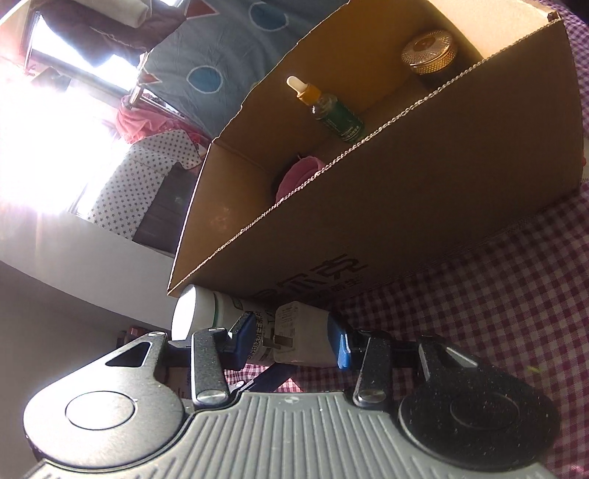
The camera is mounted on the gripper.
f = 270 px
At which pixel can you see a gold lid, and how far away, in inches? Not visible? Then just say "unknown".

(429, 51), 6 in

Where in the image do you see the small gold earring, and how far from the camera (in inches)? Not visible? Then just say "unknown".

unknown

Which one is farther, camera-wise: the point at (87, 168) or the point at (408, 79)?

The point at (87, 168)

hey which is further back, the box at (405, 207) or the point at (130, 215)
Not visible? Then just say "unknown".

The point at (130, 215)

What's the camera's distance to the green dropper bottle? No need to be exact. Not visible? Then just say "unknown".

9 in

